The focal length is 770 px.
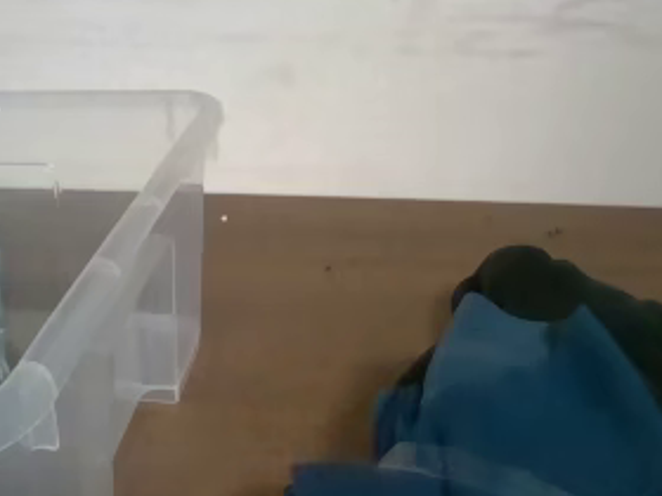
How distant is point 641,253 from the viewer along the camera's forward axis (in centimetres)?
54.6

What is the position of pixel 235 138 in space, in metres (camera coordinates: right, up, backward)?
(-0.078, 0.087, -0.612)

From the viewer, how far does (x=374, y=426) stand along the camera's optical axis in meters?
0.306

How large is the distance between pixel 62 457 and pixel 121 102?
220mm

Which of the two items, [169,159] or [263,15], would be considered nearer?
[169,159]

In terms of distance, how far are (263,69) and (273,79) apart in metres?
0.010

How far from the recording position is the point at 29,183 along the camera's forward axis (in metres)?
0.411

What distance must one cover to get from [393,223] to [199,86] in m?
0.183

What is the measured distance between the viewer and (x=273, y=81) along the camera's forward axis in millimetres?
591

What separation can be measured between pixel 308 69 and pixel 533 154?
17.9cm

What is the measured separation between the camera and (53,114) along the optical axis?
0.396 meters

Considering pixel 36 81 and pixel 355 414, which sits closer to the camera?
pixel 355 414

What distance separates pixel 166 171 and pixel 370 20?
30.8 centimetres

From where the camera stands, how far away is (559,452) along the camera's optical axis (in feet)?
0.874

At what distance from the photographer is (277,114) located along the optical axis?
602 millimetres

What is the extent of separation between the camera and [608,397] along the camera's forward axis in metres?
0.287

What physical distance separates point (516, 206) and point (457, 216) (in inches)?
1.92

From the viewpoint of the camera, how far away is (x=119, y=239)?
0.247 meters

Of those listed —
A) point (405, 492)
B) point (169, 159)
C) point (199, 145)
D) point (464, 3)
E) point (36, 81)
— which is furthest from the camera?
point (36, 81)

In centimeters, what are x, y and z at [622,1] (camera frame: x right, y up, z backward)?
(19.1, 16.3, -55.2)

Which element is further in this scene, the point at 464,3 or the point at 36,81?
the point at 36,81

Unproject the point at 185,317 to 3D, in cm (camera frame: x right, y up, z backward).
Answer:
(-7.5, -3.6, -38.7)

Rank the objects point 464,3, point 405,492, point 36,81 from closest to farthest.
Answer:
point 405,492 < point 464,3 < point 36,81
